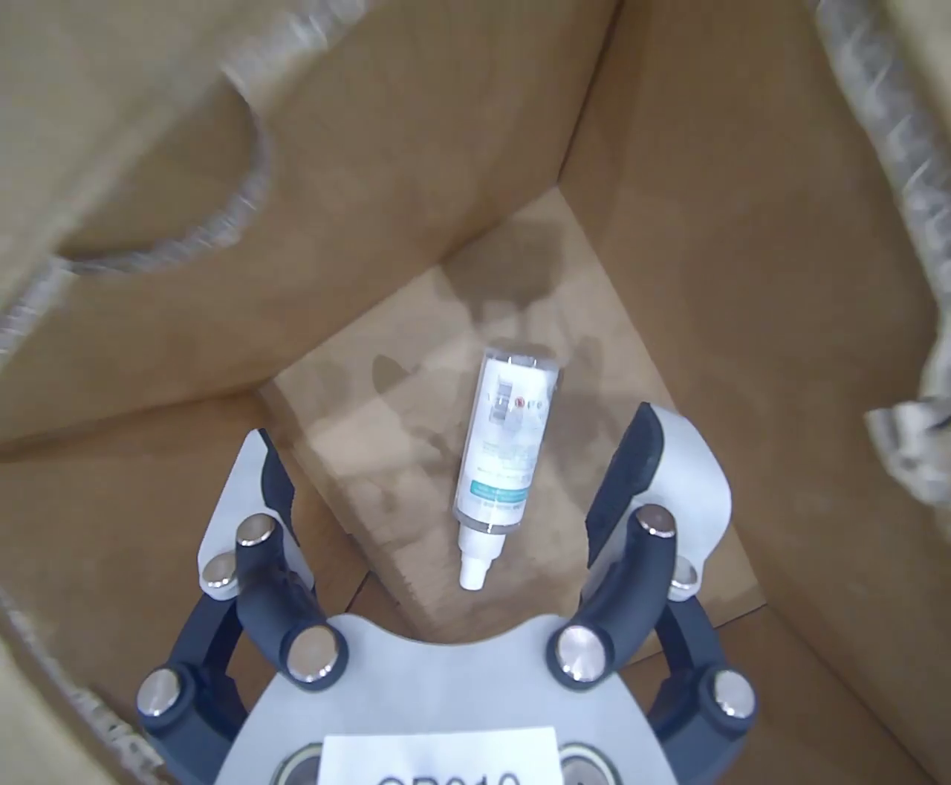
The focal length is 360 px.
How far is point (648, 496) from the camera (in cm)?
7.6
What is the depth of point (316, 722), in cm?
6.2
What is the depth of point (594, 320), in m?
0.209
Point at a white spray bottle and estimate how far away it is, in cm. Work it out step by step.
Pixel: (504, 438)
Endpoints: (460, 464), (532, 479)
Apparent span = sqrt((532 - 460)^2 + (479 - 464)^2) = 74 px
Physical span: about 4.0 cm
Distance from the camera = focal length * physical span / apparent span = 360 * 4.0 / 74 = 19.5 cm
